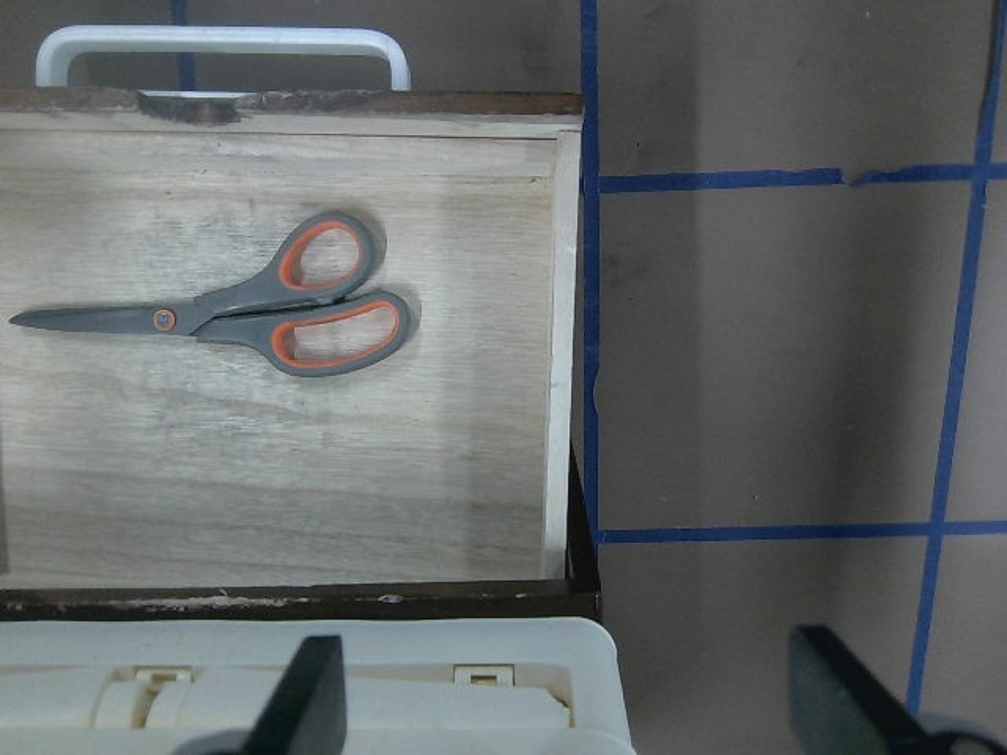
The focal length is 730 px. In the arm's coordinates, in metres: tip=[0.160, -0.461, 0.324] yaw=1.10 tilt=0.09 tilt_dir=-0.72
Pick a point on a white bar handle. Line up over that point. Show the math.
White bar handle: pixel (68, 43)
Spot straight below the gripper: (544, 433)
Offset right in the image ≈ -0.205 m
Offset up in the image ≈ 0.177 m
Image right, in the arm's axes = (cos(yaw), sin(yaw)) = (cos(1.10), sin(1.10)) = (0.454, 0.891)
Image up, in the arm's axes = (-sin(yaw), cos(yaw)) = (-0.891, 0.454)
Move = offset right × image right + offset up × image up = -0.205 × (0.454, 0.891) + 0.177 × (-0.891, 0.454) = (-0.251, -0.102) m
New position = tip + move = (0.160, -0.461) + (-0.251, -0.102) = (-0.091, -0.563) m
Length of the move = √((-0.251)² + (-0.102)²) = 0.271 m
Lined up to begin with (within 0.02 m)? 0.271 ≥ 0.02, so no
